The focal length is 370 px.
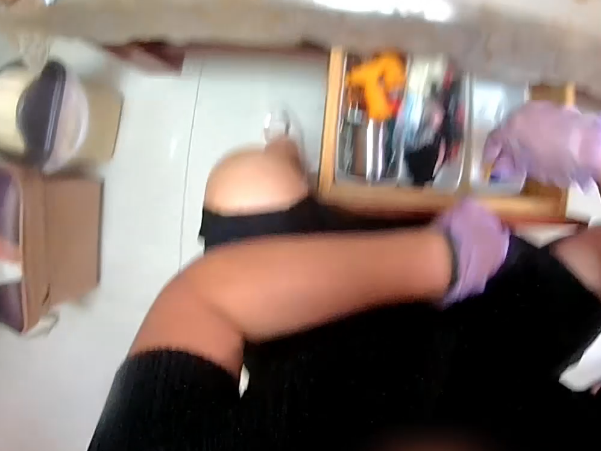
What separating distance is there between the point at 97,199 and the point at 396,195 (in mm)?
748

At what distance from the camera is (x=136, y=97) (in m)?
0.83

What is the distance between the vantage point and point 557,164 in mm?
265

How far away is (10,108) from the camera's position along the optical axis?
1.670 feet

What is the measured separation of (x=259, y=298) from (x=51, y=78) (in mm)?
598

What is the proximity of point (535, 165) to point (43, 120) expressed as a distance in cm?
77.9

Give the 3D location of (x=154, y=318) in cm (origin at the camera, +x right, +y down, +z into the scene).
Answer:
(-11.7, 7.7, 27.7)

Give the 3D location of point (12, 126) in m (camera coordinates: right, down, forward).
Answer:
(-0.550, -0.156, 0.524)

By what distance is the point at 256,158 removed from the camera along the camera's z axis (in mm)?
365

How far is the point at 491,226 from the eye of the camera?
0.33 metres

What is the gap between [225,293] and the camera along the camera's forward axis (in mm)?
292

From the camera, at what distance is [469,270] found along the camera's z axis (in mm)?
291

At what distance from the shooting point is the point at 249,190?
0.34 meters

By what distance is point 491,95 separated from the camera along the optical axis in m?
0.55

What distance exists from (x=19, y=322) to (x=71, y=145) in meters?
0.39

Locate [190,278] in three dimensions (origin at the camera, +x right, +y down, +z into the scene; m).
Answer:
(-0.093, 0.046, 0.301)
